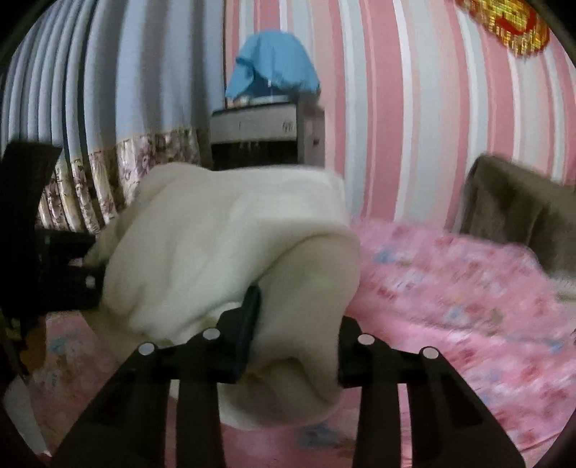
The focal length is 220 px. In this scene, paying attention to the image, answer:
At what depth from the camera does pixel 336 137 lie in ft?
2.779

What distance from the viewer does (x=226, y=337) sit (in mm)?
75

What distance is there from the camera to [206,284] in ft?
0.344

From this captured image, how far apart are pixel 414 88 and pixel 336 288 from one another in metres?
0.912

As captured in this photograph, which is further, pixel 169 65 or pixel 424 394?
pixel 169 65

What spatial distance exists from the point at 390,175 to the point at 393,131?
183 mm

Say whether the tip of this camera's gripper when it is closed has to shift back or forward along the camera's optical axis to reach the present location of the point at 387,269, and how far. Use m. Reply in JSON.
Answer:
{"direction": "forward", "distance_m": 0.180}

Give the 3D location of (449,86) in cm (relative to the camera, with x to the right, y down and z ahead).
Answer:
(62.0, -57.8, 53.0)

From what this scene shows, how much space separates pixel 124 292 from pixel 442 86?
1.023 meters

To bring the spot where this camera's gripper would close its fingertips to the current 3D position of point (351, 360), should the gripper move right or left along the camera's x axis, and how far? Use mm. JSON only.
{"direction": "right", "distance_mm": 22}

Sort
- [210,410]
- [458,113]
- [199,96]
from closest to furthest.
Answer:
[210,410] < [458,113] < [199,96]

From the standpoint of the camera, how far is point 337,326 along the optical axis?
8.3cm

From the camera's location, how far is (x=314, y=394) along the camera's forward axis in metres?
0.074

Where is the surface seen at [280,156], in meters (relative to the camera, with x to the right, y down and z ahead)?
(-0.021, -0.249, 0.656)

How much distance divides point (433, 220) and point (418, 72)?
0.623 m

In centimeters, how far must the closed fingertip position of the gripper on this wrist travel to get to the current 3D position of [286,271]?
3.4

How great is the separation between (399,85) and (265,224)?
89.5 centimetres

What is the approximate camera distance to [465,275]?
26.8cm

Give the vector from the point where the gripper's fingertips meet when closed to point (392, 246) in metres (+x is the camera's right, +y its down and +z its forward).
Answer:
(0.186, -0.019, 0.237)

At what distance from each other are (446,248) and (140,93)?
0.919 meters

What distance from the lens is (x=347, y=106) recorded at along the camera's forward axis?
764 mm

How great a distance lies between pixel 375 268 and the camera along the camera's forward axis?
1.025 feet

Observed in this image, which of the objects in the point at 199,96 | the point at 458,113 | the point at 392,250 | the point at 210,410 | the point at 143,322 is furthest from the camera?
the point at 199,96

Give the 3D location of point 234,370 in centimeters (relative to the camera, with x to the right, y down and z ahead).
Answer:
(-1.8, 4.4, 6.2)

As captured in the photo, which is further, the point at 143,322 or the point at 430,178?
the point at 430,178

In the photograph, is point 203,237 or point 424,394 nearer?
point 424,394

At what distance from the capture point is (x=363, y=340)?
74mm
